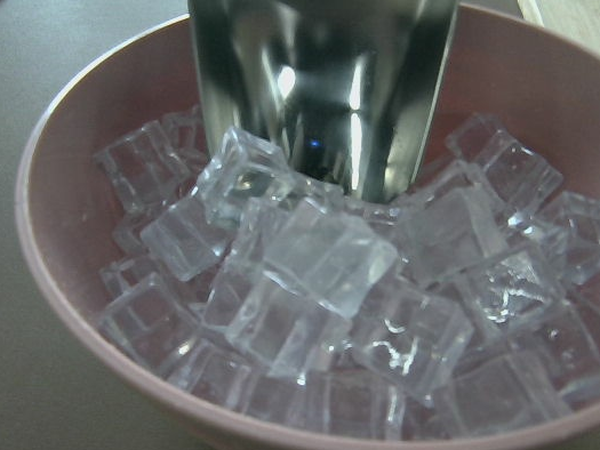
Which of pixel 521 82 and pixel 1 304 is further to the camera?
pixel 1 304

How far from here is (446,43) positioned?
7.45 inches

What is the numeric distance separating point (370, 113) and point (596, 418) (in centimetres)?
12.7

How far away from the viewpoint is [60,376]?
21.7cm

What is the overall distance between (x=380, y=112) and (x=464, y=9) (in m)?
0.063

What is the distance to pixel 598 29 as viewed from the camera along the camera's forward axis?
35.7 cm

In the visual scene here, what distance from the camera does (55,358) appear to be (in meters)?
0.222

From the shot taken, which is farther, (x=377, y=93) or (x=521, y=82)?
(x=521, y=82)

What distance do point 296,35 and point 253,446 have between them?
0.436ft

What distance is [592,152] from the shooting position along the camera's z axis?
0.674ft

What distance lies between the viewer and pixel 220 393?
0.443 feet

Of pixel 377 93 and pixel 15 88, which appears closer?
pixel 377 93

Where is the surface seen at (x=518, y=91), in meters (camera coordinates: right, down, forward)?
(0.090, -0.055, 0.219)

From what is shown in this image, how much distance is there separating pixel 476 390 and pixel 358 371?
0.030 metres

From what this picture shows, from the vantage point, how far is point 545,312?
5.97 inches

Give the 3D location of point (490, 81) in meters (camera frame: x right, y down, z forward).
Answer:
(0.079, -0.060, 0.222)

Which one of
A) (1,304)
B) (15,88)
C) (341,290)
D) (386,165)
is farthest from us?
(15,88)

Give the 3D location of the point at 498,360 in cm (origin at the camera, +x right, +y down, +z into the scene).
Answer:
(5.2, 3.6, 13.8)

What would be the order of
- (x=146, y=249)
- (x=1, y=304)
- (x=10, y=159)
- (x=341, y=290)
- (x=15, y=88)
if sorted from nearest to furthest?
1. (x=341, y=290)
2. (x=146, y=249)
3. (x=1, y=304)
4. (x=10, y=159)
5. (x=15, y=88)

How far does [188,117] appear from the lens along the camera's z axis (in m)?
0.215

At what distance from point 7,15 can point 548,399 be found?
41.7cm

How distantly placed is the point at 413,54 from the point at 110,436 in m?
0.180

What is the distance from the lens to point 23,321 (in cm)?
23.3
